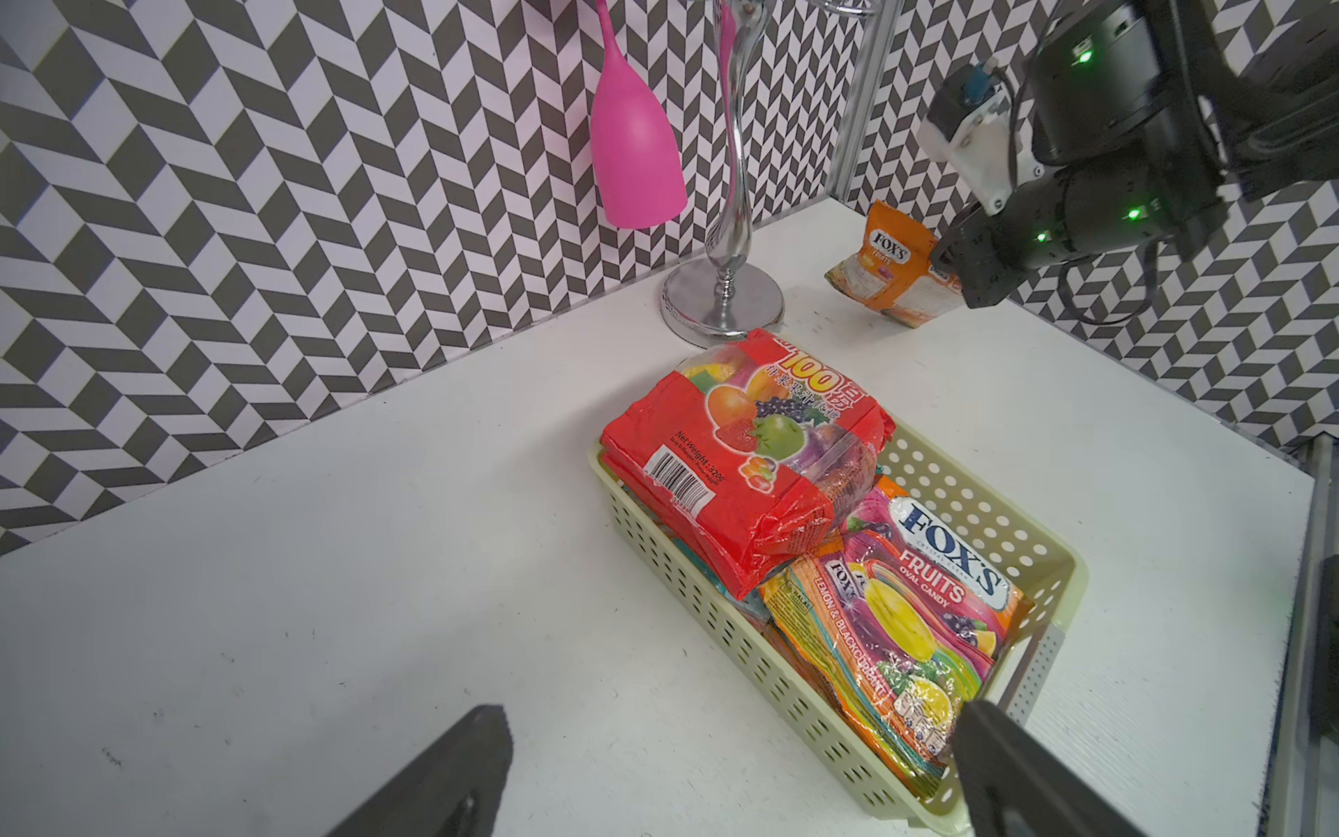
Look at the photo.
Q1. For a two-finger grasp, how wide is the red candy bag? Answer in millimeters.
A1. approx. 162 millimetres

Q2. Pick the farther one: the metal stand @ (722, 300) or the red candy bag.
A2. the metal stand

